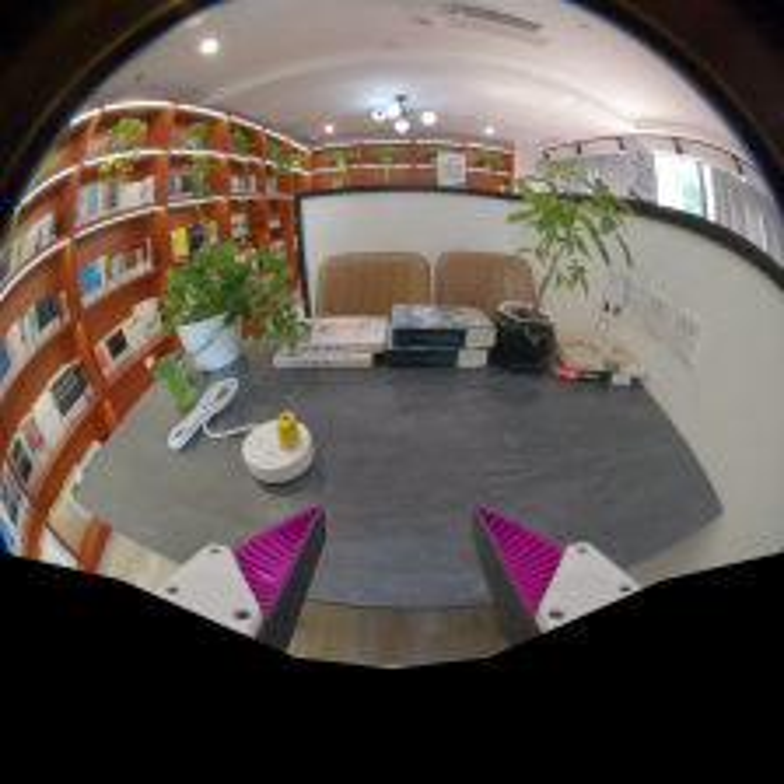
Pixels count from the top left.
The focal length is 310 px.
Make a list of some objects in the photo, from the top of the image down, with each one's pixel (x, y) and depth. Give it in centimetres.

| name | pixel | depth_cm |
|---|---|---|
| potted plant | [386, 159] | 358.1 |
| potted plant | [491, 162] | 346.3 |
| potted plant | [572, 215] | 45.6 |
| brown chair | [348, 281] | 104.4 |
| brown chair | [481, 281] | 110.4 |
| potted plant | [211, 288] | 50.5 |
| book | [411, 323] | 58.6 |
| book | [369, 334] | 63.8 |
| book | [572, 348] | 58.4 |
| book | [414, 355] | 60.1 |
| book | [330, 358] | 60.8 |
| yellow cylinder | [285, 425] | 36.8 |
| white round power strip | [264, 453] | 37.6 |

